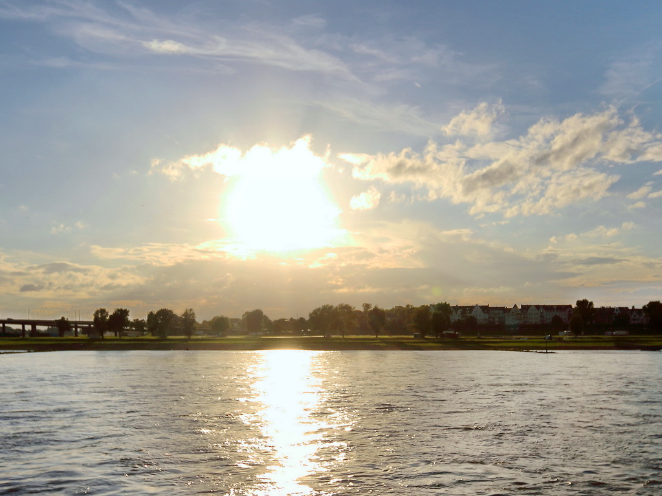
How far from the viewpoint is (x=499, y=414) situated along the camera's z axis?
43.4m

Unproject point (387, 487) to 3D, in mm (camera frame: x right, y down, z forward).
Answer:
(2229, 9517, 23311)

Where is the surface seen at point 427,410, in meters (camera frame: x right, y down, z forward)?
(7.39, 12.49, 45.24)

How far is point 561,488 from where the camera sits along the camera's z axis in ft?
76.5

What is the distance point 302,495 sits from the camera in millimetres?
22635

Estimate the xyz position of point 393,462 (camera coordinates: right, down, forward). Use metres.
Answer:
(2.90, 10.06, 27.55)

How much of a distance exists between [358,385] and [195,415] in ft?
88.1

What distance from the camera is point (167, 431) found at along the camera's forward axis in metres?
36.9

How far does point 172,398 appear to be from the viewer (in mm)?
55303

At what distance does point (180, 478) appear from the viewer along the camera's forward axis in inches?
989

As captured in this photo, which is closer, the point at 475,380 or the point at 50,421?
the point at 50,421

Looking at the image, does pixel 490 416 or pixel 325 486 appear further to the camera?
pixel 490 416

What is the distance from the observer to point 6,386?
6849 cm

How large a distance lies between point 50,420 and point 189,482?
22.7 m

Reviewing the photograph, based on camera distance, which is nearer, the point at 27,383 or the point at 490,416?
the point at 490,416

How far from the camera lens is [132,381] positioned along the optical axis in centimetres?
7356

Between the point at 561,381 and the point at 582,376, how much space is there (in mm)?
10527

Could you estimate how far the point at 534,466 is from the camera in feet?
88.2

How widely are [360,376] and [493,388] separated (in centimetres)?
2234

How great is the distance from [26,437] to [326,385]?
37473mm

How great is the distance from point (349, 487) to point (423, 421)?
55.9 feet

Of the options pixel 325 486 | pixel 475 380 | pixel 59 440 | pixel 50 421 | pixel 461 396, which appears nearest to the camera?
pixel 325 486

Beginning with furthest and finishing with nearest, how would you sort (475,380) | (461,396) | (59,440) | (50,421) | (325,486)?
1. (475,380)
2. (461,396)
3. (50,421)
4. (59,440)
5. (325,486)
